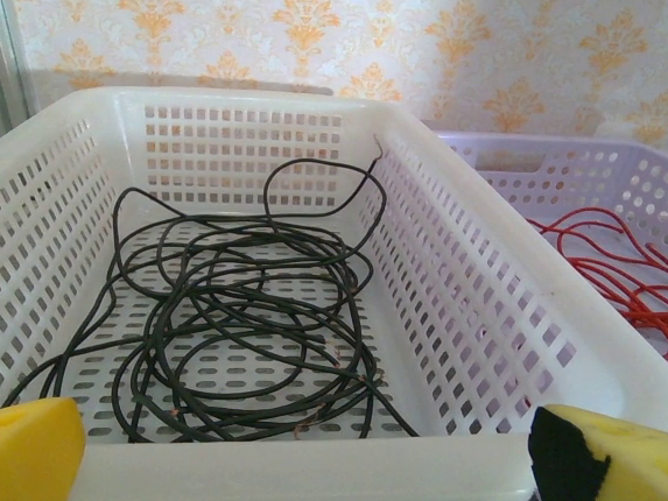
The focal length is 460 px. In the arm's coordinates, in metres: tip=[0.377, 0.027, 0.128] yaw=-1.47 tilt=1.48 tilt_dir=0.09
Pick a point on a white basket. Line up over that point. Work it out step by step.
White basket: at (489, 331)
Where the gripper would land: (295, 467)
Error right in the image ≈ 0.087 m
Error up in the image ≈ 0.095 m
Image right, in the arm's axes = (cos(yaw), sin(yaw)) = (cos(-1.47), sin(-1.47)) = (0.101, -0.995)
Image up, in the arm's axes = (-sin(yaw), cos(yaw)) = (0.995, 0.101)
Move = error right * image right + error up * image up = 0.087 * (0.101, -0.995) + 0.095 * (0.995, 0.101) = (0.103, -0.077) m
New position = tip + move = (0.377, 0.027) + (0.103, -0.077) = (0.480, -0.050) m
Distance to move = sqrt(0.103^2 + (-0.077)^2) = 0.129 m
Lined up to begin with (within 0.02 m)? 0.129 >= 0.02, so no
